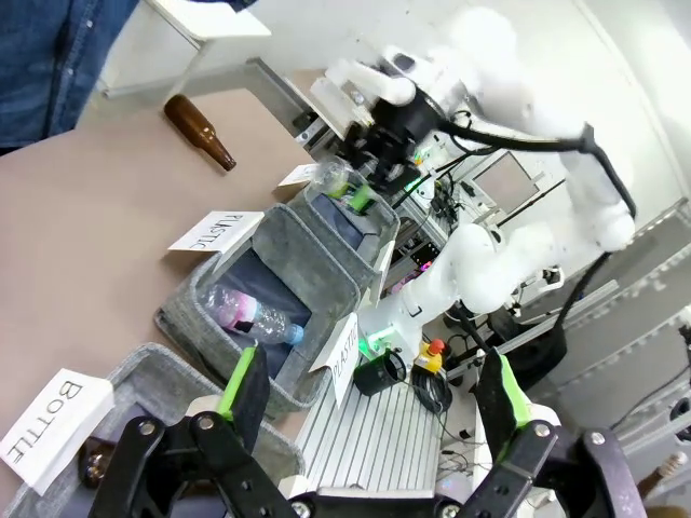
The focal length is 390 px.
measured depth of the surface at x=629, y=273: 2.9 m.
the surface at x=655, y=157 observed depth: 2.5 m.
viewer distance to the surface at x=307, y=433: 0.7 m.
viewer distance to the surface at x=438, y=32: 2.5 m.
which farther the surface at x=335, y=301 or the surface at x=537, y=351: The surface at x=537, y=351.
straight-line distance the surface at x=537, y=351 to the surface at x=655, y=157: 2.1 m.
